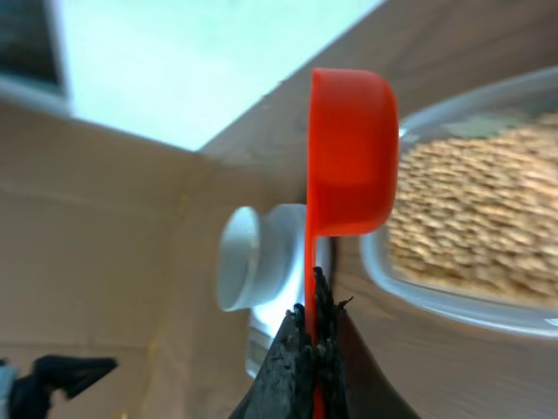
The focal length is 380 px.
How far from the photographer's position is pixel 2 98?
1025 mm

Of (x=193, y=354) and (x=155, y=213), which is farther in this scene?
(x=155, y=213)

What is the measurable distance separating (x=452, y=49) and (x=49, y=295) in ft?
3.65

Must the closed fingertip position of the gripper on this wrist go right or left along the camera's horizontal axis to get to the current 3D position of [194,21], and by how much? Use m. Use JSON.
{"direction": "left", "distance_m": 0.127}

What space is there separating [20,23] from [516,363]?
1.04 m

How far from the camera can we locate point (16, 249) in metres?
1.02

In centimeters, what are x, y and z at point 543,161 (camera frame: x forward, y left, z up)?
(17.9, -13.3, 2.4)

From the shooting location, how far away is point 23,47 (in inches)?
35.25

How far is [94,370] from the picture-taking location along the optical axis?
0.48 metres

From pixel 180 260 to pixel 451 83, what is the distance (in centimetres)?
89.7

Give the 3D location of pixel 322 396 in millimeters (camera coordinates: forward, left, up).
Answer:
(62, -7, -31)

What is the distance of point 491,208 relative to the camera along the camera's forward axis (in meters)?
0.20

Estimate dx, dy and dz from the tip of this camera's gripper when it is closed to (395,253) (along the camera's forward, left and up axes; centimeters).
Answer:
(14.7, -7.0, 0.6)

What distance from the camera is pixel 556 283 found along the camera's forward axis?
15.8 cm

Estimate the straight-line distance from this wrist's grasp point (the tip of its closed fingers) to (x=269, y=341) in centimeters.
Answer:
38.4

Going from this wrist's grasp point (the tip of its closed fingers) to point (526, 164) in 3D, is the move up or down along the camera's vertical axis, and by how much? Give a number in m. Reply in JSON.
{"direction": "up", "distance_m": 0.058}

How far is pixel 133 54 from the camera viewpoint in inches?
26.76

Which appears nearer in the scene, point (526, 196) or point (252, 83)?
point (526, 196)

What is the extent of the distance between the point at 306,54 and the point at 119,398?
105.9 cm

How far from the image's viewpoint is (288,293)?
1.332ft

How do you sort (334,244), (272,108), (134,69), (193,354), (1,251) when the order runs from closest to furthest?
1. (334,244)
2. (272,108)
3. (134,69)
4. (193,354)
5. (1,251)

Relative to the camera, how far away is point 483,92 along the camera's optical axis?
192mm

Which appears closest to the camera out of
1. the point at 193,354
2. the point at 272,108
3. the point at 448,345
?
the point at 448,345

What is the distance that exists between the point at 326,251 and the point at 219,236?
42.8cm

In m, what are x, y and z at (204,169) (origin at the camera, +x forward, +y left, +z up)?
(1.057, 0.204, 0.111)

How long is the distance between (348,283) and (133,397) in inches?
39.29

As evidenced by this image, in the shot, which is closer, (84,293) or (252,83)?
(252,83)
